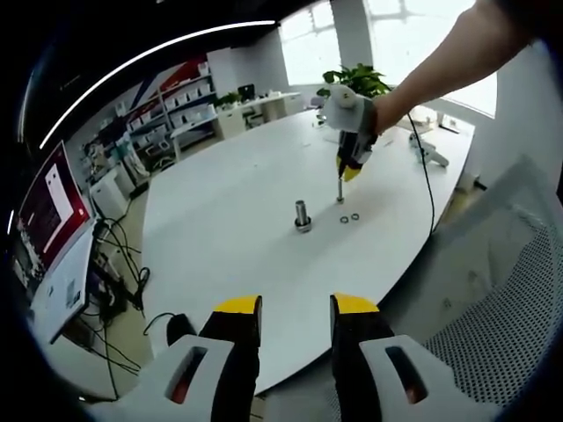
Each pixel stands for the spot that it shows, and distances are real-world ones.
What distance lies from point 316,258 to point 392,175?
1.184 ft

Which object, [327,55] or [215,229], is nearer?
[215,229]

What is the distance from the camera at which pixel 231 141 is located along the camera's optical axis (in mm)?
1009

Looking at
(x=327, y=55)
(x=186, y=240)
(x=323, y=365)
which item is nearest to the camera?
(x=323, y=365)

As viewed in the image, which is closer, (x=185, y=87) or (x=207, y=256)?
(x=207, y=256)

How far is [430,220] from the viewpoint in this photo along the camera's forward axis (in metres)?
0.34

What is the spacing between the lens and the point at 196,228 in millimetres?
464

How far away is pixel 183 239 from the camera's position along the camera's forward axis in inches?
17.19

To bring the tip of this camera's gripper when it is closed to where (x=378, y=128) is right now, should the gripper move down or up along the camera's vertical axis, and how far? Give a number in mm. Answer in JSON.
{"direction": "up", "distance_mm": 199}

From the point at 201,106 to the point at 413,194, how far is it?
562.2cm

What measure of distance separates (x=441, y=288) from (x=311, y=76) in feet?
13.77

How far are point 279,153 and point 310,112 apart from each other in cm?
77.3

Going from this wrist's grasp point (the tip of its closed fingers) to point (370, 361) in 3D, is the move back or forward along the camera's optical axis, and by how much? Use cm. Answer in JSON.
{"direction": "back", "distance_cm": 7.8}

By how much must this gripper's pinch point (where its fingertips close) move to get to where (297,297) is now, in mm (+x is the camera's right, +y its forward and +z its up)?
(12, 160, -87)

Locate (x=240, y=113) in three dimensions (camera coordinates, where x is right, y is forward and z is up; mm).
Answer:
(-870, 2740, 1686)

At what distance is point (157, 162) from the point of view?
3.91m

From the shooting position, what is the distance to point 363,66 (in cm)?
72.8

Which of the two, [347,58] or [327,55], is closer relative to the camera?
[347,58]

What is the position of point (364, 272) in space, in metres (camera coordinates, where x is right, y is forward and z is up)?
(0.125, 0.294, -0.102)

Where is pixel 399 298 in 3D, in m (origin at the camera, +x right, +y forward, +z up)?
(0.182, 0.253, -0.143)

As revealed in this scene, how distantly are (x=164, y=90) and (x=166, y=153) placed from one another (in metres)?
1.97

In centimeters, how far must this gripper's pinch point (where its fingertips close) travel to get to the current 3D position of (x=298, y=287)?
18.9

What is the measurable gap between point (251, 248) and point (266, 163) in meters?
0.39

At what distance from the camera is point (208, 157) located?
883 millimetres

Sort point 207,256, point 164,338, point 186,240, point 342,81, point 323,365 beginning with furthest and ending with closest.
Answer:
1. point 342,81
2. point 186,240
3. point 207,256
4. point 164,338
5. point 323,365

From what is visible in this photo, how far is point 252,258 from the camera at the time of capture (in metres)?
0.36

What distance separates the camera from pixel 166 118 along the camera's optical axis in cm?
385.9
